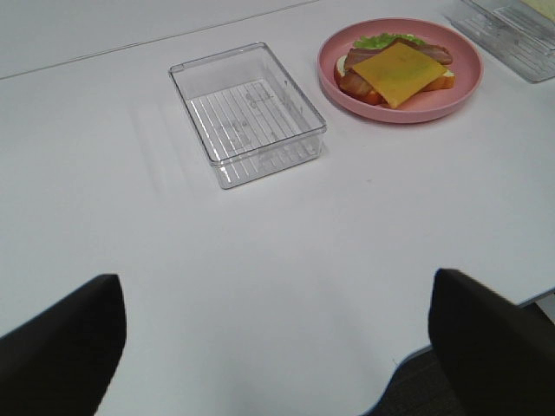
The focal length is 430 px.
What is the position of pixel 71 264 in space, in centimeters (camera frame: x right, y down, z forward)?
(-19.8, 7.3, 41.9)

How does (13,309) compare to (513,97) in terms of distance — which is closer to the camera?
(13,309)

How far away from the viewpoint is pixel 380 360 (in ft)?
1.137

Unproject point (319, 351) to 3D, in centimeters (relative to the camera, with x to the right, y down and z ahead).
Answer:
(3.6, 13.3, 35.3)

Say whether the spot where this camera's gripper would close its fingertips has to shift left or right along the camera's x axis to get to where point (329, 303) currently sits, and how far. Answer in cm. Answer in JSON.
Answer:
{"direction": "right", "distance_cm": 4.7}

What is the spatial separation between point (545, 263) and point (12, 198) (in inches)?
21.55

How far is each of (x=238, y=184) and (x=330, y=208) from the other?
0.348ft

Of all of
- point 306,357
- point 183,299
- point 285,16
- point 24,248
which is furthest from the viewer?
point 285,16

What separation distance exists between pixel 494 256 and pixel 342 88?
27.1 centimetres

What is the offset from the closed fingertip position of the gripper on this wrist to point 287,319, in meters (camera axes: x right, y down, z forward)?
(0.010, 0.081, 0.251)

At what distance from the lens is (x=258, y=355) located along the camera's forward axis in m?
0.353

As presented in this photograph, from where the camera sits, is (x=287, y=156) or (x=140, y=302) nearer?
(x=140, y=302)

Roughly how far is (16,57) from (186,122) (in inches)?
13.01

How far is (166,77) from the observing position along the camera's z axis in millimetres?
613

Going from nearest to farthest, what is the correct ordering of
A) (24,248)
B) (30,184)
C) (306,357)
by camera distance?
(306,357), (24,248), (30,184)

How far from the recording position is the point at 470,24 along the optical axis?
65.8cm

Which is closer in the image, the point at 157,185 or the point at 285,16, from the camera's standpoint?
the point at 157,185

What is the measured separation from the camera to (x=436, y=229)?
0.425m

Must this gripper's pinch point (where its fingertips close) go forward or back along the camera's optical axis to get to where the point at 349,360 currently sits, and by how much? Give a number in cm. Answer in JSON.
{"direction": "forward", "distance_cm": 22.6}

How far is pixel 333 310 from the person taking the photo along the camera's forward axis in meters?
0.375

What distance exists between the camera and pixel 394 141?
20.03 inches

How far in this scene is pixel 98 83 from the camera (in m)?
0.612

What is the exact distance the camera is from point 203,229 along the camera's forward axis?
43.9cm

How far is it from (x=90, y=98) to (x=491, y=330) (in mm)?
601

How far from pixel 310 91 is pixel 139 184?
256mm

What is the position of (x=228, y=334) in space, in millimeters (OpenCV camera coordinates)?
(-40, 124, 366)

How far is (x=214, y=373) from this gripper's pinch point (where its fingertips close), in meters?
0.258
